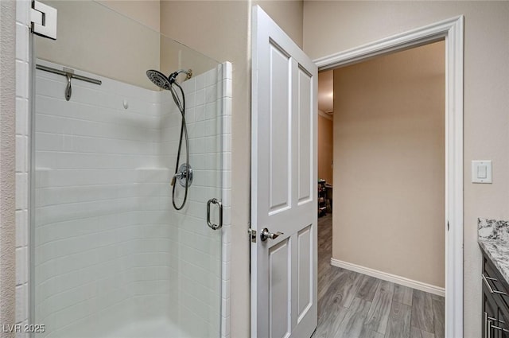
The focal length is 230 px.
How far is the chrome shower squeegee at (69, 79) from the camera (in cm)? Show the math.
Edges: (35, 64), (100, 85)
Real size ≈ 39.9 cm
Apparent size = √((100 − 35)² + (85 − 64)²) = 68 px
Distance from the camera = focal length × real size / apparent size = 230 × 39.9 / 68 = 135.0 cm
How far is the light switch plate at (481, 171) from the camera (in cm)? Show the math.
Edges: (481, 160), (481, 183)
Real size ≈ 12.2 cm
Apparent size = 183 − 160 = 23 px
Distance from the camera = focal length × real size / apparent size = 230 × 12.2 / 23 = 122.0 cm
